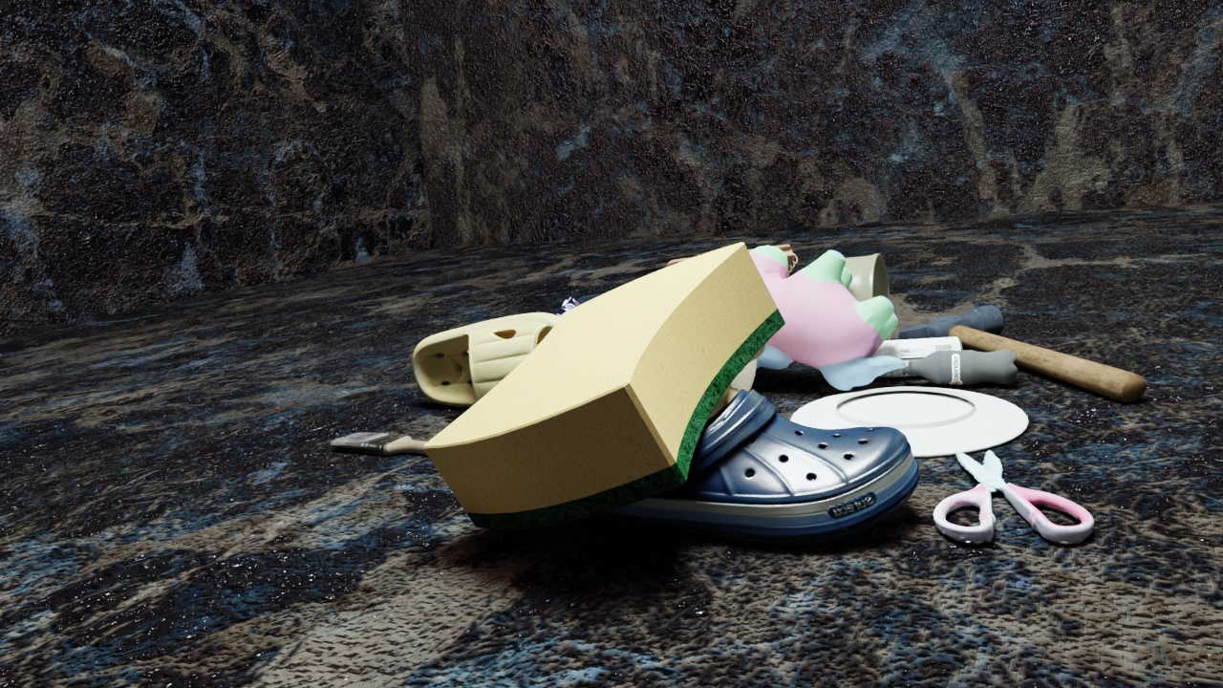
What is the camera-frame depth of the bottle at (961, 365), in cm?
90.7
